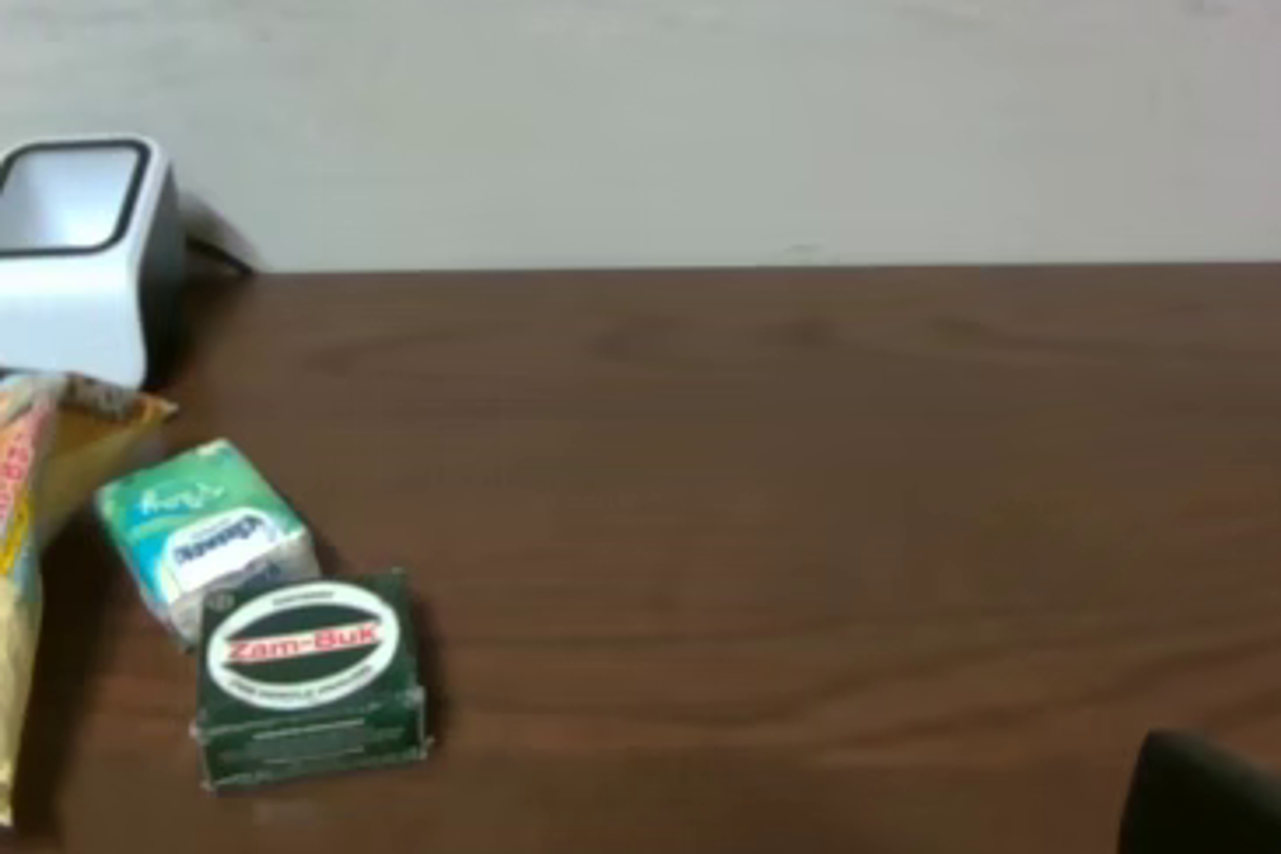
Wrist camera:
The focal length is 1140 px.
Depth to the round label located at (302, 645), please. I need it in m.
about 0.326 m
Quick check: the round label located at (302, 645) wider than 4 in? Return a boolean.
false
